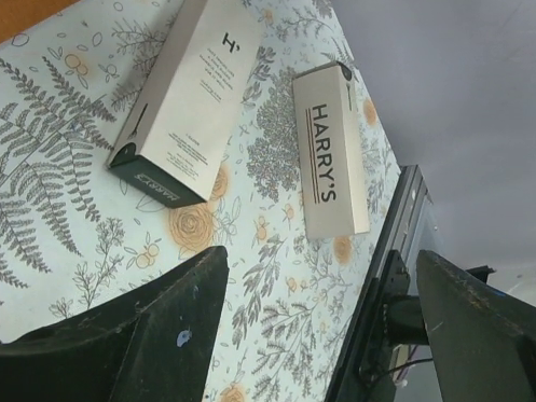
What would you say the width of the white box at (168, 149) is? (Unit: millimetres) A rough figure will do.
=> 64 mm
